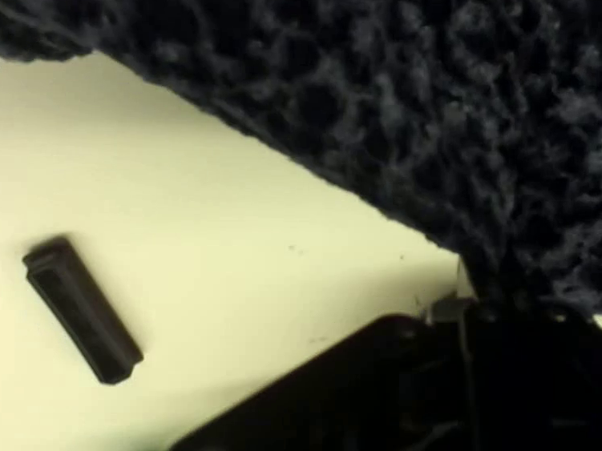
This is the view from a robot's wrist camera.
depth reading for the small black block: 25.7 cm
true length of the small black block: 7.1 cm
